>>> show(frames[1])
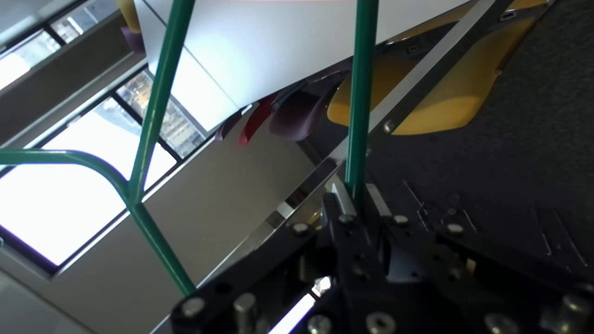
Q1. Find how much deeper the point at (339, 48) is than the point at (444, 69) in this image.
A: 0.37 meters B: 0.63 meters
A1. A

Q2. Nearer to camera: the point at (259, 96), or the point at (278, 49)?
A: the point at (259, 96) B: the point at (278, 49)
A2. B

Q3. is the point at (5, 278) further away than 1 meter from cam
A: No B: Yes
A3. B

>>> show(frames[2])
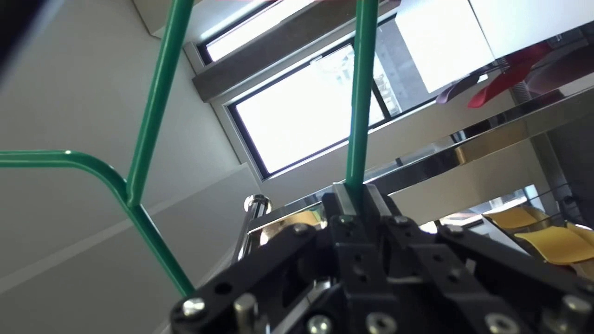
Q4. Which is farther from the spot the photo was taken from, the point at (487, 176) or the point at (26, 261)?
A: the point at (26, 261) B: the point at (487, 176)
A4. B

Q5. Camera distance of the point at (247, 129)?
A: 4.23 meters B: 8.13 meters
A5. A

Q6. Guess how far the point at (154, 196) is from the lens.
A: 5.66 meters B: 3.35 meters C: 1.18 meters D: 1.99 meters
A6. D

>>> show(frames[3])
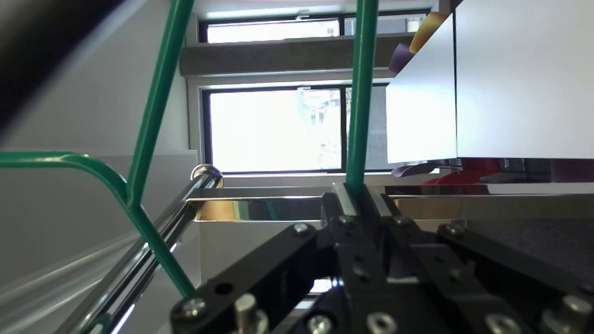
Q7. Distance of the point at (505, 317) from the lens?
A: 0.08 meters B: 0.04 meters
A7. A

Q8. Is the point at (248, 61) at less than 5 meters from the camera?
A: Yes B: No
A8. A

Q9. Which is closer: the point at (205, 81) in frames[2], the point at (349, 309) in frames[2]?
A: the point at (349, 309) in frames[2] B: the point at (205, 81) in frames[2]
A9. A

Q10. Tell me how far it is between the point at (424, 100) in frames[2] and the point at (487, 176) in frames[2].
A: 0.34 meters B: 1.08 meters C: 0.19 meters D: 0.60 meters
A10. B

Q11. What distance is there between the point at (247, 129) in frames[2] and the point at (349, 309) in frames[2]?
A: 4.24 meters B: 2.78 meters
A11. A

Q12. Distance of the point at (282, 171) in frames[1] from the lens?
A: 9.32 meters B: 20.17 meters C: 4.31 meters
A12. C

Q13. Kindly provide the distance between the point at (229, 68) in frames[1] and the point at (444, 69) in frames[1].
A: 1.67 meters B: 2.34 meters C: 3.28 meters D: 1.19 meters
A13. D

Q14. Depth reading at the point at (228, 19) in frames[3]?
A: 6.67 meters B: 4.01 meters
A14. B

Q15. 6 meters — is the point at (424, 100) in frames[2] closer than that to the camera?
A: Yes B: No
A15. A

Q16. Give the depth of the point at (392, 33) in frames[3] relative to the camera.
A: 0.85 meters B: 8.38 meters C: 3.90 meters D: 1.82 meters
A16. C

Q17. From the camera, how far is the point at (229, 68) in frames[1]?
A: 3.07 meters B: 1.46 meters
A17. B

